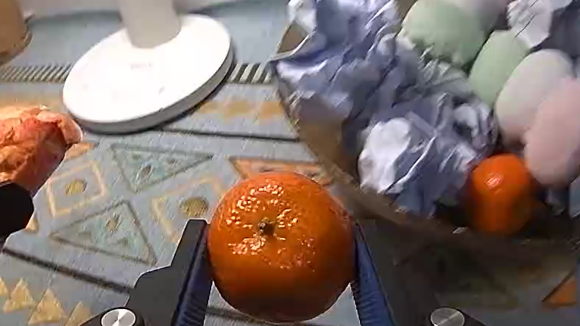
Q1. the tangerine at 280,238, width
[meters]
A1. Something like 0.035 m.

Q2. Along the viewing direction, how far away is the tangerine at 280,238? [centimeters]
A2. Around 10.1 cm.

